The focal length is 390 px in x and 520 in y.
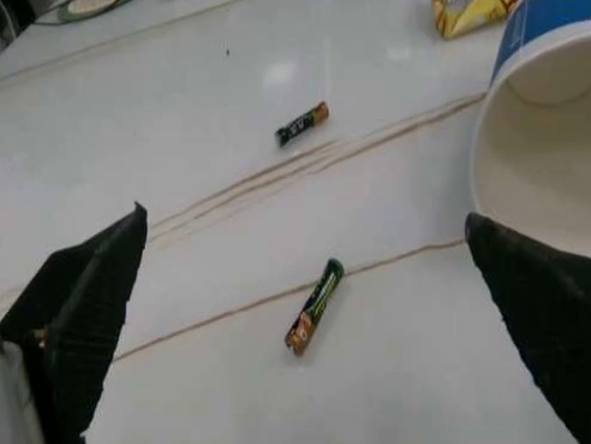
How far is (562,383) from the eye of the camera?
0.090 m

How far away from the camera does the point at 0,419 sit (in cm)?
5.8

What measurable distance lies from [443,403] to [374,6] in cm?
32.2

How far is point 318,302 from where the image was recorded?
19.1 cm

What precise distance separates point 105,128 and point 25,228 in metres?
0.105

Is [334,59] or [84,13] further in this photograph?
[84,13]

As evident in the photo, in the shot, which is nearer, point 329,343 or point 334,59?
point 329,343

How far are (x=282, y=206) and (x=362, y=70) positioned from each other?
133 mm

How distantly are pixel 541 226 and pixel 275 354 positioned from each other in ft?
0.472

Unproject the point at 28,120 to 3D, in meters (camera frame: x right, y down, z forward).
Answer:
(-0.305, -0.086, 0.419)

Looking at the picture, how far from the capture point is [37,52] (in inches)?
22.10

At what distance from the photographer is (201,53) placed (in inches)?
16.64

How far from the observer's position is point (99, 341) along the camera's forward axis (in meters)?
0.086

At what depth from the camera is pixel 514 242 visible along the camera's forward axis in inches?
4.08

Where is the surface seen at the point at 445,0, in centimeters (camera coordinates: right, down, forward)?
(12.1, -13.5, 32.6)

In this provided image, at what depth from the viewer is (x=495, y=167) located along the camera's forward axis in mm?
209

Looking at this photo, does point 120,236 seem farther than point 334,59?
No
